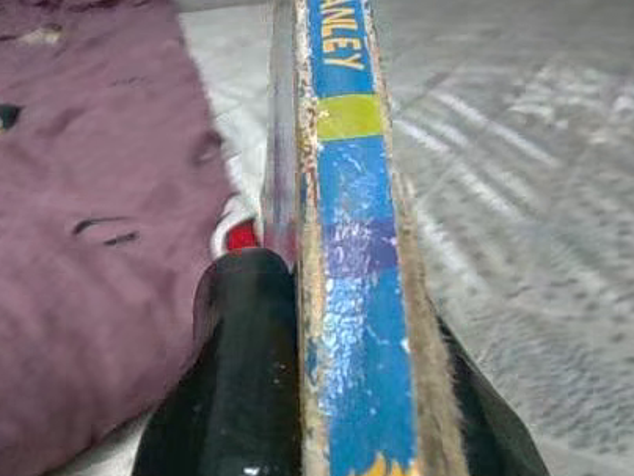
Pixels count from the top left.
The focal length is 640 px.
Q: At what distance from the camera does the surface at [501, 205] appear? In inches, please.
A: Around 18.5 in.
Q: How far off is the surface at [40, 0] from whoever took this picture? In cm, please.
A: Looks like 117.1 cm.
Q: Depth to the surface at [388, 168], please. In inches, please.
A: That's 2.9 in.
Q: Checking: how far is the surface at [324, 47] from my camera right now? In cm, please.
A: Its depth is about 8.9 cm.
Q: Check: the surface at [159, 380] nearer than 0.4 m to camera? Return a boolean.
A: True
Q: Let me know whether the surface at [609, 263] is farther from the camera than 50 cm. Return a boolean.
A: False
